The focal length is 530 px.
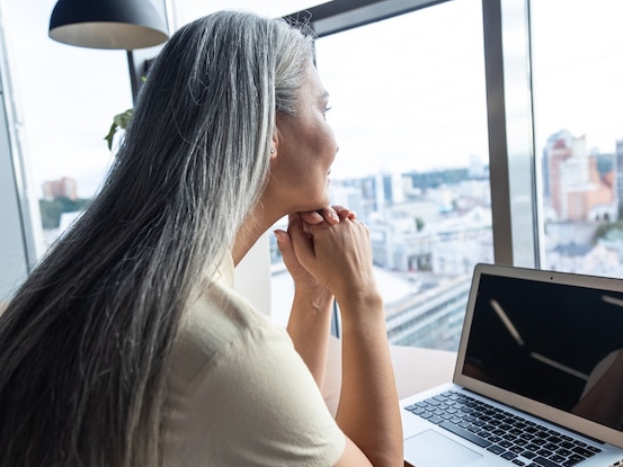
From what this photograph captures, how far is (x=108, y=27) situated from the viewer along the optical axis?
4.98 ft

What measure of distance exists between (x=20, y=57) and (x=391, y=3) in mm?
2370

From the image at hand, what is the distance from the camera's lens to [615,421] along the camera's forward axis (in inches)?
31.5

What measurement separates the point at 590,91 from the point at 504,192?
0.33 m

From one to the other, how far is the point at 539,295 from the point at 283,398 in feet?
2.06

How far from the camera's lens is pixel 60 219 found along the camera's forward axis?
3.18 metres

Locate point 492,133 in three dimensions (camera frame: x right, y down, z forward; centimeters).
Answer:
(47, -26, 138)

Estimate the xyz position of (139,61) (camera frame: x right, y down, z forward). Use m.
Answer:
(-0.80, -0.80, 2.49)

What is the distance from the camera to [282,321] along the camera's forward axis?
7.62 ft

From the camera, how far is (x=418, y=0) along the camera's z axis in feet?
5.05

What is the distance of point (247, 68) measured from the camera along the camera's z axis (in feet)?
2.25

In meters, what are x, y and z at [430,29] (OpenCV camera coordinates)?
(0.37, -0.62, 1.63)

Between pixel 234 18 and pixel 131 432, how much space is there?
55 cm

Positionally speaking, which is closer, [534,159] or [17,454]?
[17,454]

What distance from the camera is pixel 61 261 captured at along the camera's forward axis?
60cm

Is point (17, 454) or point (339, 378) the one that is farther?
point (339, 378)

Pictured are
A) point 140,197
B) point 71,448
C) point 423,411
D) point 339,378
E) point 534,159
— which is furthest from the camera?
point 534,159

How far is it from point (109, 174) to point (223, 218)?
0.63 feet

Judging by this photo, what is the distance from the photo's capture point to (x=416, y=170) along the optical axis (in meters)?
1.76

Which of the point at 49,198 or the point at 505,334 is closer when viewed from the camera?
the point at 505,334

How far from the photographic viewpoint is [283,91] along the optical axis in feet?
2.53

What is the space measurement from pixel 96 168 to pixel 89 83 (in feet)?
1.41

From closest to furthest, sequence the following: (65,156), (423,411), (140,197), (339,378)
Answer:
1. (140,197)
2. (423,411)
3. (339,378)
4. (65,156)
